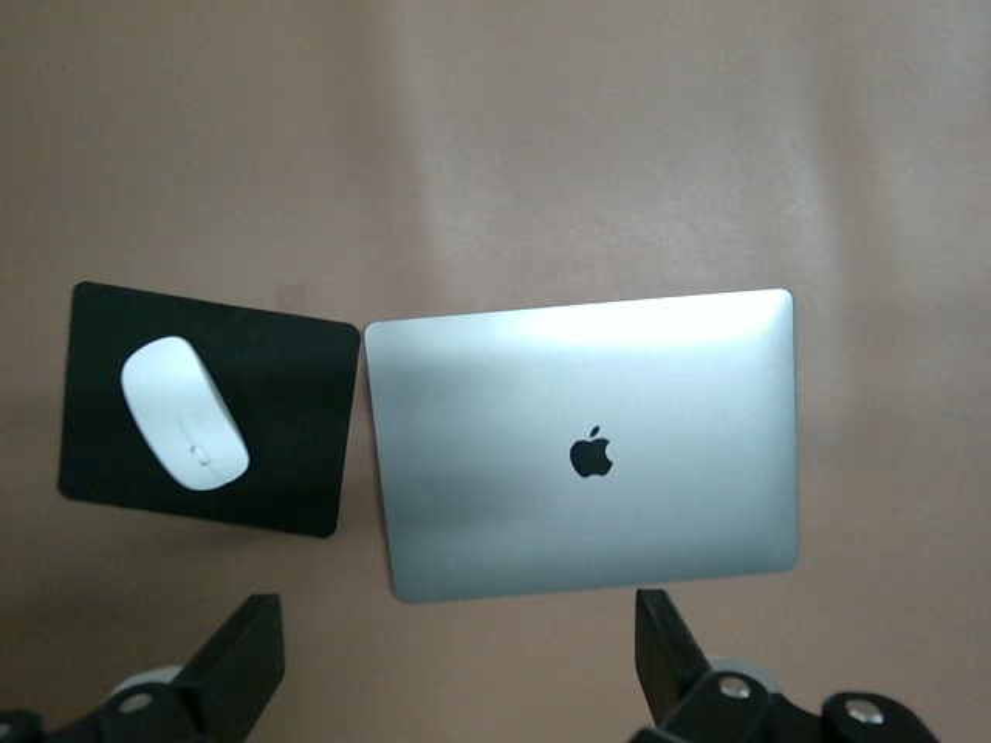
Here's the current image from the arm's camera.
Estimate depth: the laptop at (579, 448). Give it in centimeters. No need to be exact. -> approximately 44 cm
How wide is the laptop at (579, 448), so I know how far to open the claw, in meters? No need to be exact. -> approximately 0.21 m
